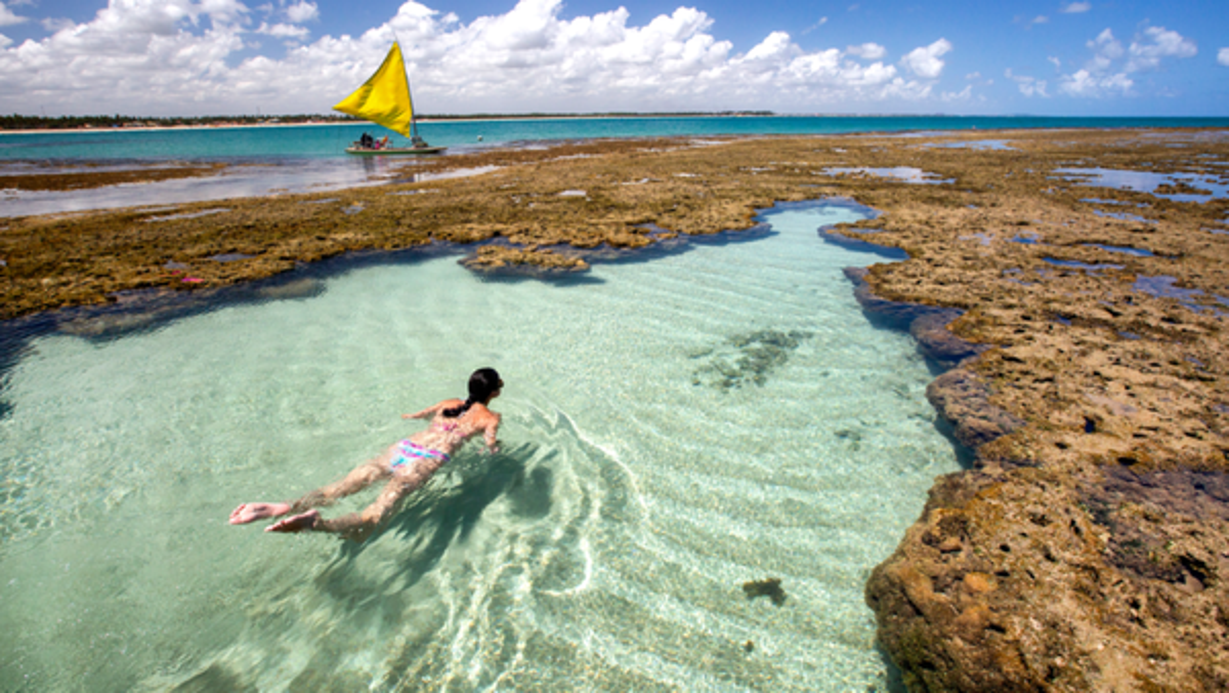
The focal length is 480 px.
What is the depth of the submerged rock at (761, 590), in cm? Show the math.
Endpoints: (742, 585), (786, 596)
Physical span ≈ 35.5 cm
Apparent span = √((786 − 742)² + (596 − 585)²) = 45 px
Distance from the camera = focal length × physical span ÷ apparent span = 480 × 35.5 ÷ 45 = 378.7 cm
